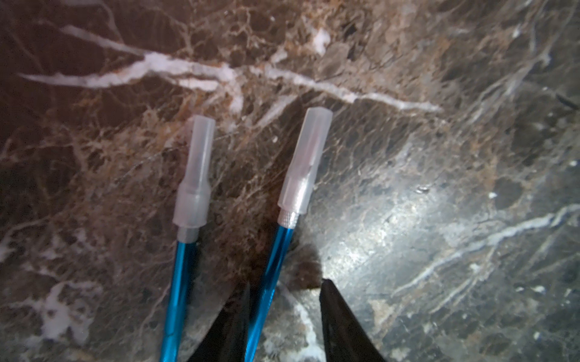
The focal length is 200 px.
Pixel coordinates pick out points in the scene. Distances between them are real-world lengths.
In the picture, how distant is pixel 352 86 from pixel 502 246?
11.6 cm

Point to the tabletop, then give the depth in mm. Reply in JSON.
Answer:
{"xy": [439, 188], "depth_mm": 101}

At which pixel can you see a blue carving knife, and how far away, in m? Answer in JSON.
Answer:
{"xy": [276, 257], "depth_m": 0.091}

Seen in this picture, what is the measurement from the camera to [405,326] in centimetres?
11.1

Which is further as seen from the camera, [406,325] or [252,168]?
[406,325]

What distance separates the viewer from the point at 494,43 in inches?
3.65

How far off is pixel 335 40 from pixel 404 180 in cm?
6.8

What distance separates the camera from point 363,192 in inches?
3.84

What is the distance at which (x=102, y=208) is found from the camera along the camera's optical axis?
87 millimetres

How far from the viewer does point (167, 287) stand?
0.312 ft

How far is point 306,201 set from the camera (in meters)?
0.088

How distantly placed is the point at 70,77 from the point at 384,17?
12.9cm

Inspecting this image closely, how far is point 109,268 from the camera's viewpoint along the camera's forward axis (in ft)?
0.299

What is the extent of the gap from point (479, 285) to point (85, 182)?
200 mm

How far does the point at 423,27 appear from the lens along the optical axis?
0.089 m

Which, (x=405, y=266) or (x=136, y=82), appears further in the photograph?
(x=405, y=266)

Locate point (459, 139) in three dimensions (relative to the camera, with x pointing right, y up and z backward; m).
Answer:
(0.085, 0.017, -0.098)

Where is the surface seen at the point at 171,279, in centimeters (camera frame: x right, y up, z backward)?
(-5.1, -4.4, -9.1)
